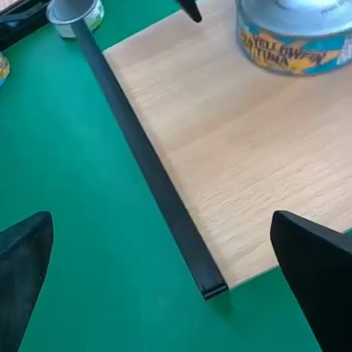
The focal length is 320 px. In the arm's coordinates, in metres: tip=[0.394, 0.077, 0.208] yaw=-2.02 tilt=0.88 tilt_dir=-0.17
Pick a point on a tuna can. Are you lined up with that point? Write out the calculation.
Tuna can: pixel (307, 34)
Going straight down, the gripper lands at: (191, 256)
Offset right in the picture ≈ 0.073 m
Offset up in the picture ≈ 0.114 m
Picture right, in the arm's axes = (cos(yaw), sin(yaw)) = (cos(-2.02), sin(-2.02)) = (-0.434, -0.901)
Picture up, in the arm's axes = (-sin(yaw), cos(yaw)) = (0.901, -0.434)
Move = offset right * picture right + offset up * picture up = 0.073 * (-0.434, -0.901) + 0.114 * (0.901, -0.434) = (0.071, -0.115) m
Goal = tip + move = (0.394, 0.077) + (0.071, -0.115) = (0.465, -0.038) m
Length of the move = sqrt(0.071^2 + (-0.115)^2) = 0.135 m
Lined up (within 0.02 m)? 0.135 >= 0.02, so no
